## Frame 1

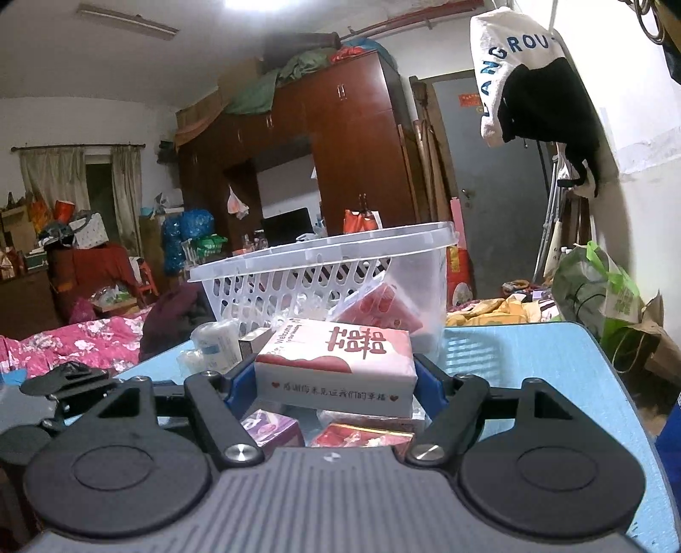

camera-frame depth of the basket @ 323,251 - 0.8 feet
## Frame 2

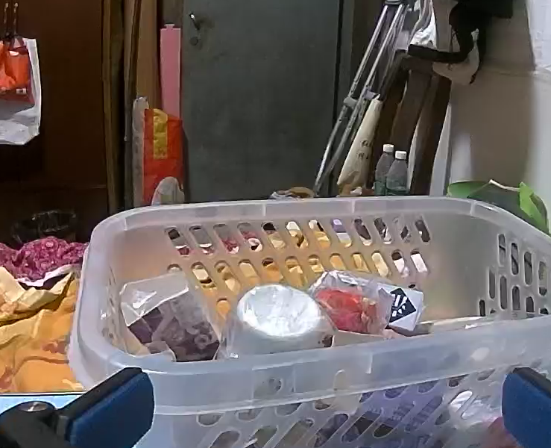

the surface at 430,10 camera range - 4.3 feet
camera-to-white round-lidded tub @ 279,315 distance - 0.8 feet
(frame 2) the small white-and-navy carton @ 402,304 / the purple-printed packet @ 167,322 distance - 0.5 feet
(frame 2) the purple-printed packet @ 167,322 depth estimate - 1.0 feet
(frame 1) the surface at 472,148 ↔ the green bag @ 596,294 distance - 6.4 feet
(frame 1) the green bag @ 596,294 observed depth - 2.2 feet
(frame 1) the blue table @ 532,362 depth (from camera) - 0.8 feet
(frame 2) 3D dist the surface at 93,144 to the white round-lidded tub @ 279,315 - 7.0 feet
